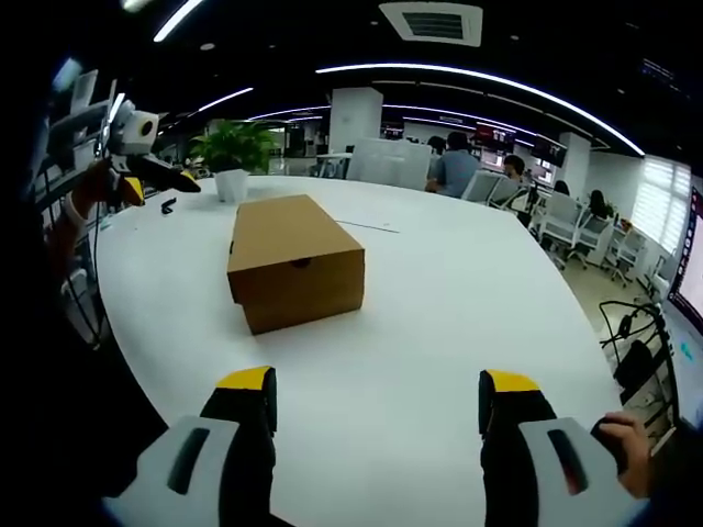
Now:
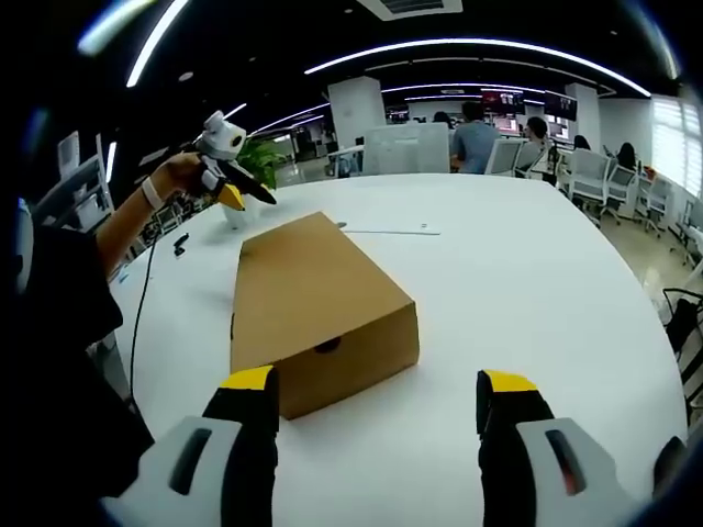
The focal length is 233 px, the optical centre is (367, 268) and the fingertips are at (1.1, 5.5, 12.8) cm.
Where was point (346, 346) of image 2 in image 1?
[311, 267]
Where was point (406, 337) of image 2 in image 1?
[355, 278]
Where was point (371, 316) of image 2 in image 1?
[333, 251]
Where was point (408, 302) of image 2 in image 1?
[359, 248]
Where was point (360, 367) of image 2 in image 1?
[319, 293]
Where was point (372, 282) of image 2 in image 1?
[338, 235]
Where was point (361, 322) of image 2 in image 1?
[326, 252]
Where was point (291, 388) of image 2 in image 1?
[261, 297]
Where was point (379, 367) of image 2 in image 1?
[333, 299]
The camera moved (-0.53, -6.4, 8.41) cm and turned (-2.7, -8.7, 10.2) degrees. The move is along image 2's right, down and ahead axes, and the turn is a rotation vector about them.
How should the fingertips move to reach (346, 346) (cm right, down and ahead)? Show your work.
In image 1: (311, 267)
Lens distortion: small
With the camera's turn undone = (311, 267) rotated by (2.7, 8.7, -10.2) degrees = (347, 263)
Disparity in y = 263 - 346 = -83 px
Pixels from centre = 263 - 268 = -5 px
Depth = (focal length * move down - pixels from centre * move ahead) / disparity = (233 * (-6.4) - (-5) * 8.41) / (-83) = (-1491.2 - (-42.05)) / (-83) = -1449.15 / (-83) = 17.5 cm
Right of the camera: about -1.6 cm
Down from the camera: about 6.1 cm
Offset = (right, down, depth) - fingertips = (-1.6, 6.1, 17.5) - (1.1, 5.5, 12.8) = (-2.7, 0.6, 4.7) cm
Would closing now pinch that exact spot? no
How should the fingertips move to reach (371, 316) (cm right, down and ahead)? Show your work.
In image 1: (333, 251)
Lens distortion: small
With the camera's turn undone = (333, 251) rotated by (2.7, 8.7, -10.2) degrees = (365, 243)
Disparity in y = 243 - 316 = -73 px
Pixels from centre = 243 - 268 = -25 px
Depth = (focal length * move down - pixels from centre * move ahead) / disparity = (233 * (-6.4) - (-25) * 8.41) / (-73) = (-1491.2 - (-210.25)) / (-73) = -1280.95 / (-73) = 17.5 cm
Right of the camera = (x - centre x) * depth / focal length = (371 - 367) * 17.5 / 233 = 0.3 cm
Down from the camera = (y - centre y) * depth / focal length = (316 - 268) * 17.5 / 233 = 3.6 cm
Offset = (right, down, depth) - fingertips = (0.3, 3.6, 17.5) - (1.1, 5.5, 12.8) = (-0.8, -1.9, 4.7) cm
Would closing now pinch that exact spot? no
